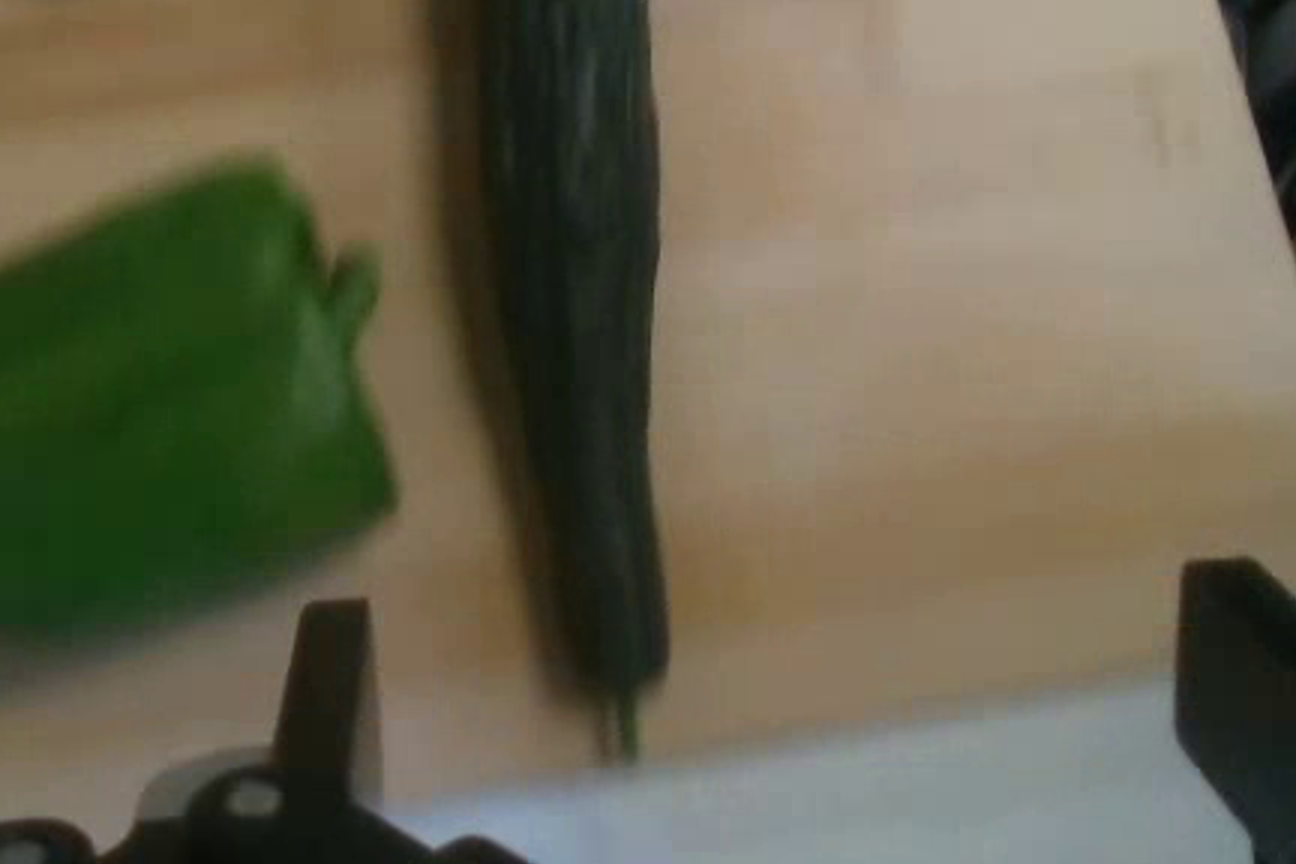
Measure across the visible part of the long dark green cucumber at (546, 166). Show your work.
True size ≈ 3.2 cm
Opposite edges: (487, 174), (654, 153)
Apparent size = sqrt((654 - 487)^2 + (174 - 153)^2) = 168 px
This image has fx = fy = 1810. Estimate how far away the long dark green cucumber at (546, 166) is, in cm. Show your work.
Depth = focal length * true size / apparent size = 1810 * 3.2 / 168 = 34.5 cm
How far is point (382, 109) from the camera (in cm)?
36.3
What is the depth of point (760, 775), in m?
0.341
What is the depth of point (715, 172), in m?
0.365
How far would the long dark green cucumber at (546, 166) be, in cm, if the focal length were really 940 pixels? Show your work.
Depth = focal length * true size / apparent size = 940 * 3.2 / 168 = 17.9 cm
